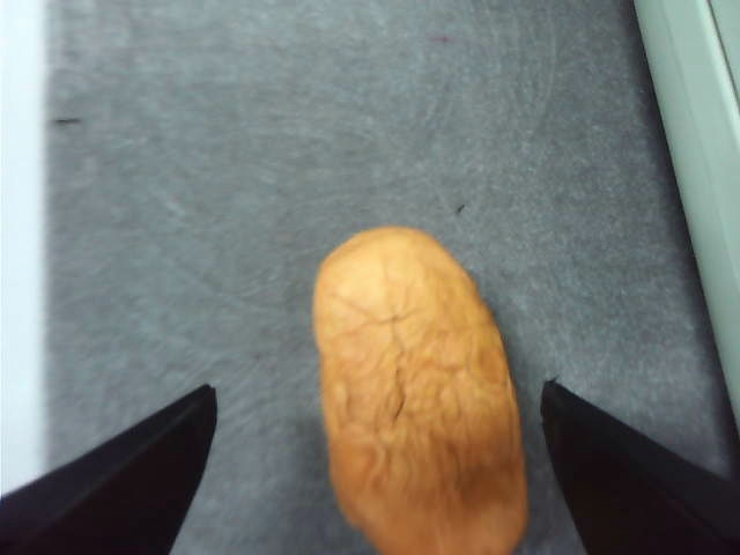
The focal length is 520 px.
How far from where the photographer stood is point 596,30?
8.10 inches

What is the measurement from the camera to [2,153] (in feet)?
0.604

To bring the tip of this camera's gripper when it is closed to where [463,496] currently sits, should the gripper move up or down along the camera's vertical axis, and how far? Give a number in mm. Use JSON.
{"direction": "down", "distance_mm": 22}

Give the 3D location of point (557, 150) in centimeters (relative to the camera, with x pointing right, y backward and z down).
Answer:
(6.6, -19.3, -4.6)

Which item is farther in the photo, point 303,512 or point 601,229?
point 601,229

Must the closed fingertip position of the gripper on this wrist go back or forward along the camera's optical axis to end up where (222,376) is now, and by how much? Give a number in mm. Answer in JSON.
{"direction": "forward", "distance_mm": 46}

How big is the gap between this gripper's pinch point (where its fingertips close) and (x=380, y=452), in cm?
1.2

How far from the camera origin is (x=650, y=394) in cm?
17.3

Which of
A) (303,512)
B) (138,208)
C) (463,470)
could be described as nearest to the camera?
(463,470)

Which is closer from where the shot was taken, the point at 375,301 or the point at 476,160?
the point at 375,301

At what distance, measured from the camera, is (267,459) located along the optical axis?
163mm

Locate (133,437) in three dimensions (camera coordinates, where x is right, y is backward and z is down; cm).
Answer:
(-4.4, -9.5, 2.9)

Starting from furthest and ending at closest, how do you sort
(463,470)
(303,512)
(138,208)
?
(138,208) → (303,512) → (463,470)

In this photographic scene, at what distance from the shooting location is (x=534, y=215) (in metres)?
0.186

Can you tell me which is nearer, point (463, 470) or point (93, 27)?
point (463, 470)

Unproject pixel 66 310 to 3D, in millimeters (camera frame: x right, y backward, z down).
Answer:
(-102, -172, 11)

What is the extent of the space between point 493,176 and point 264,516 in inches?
5.38

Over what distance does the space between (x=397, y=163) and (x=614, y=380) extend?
105 mm

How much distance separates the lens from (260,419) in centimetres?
16.6

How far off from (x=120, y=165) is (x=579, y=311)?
6.59 inches

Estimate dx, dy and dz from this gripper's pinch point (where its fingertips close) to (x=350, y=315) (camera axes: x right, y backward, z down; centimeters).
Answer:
(-0.8, -1.2, -1.9)

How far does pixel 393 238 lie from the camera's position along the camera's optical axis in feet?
0.468

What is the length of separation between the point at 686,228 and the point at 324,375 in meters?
0.141

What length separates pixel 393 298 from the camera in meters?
0.134

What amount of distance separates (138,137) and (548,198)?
0.149 meters

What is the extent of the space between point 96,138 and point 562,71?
17.4 centimetres

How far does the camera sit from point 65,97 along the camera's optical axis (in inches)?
7.47
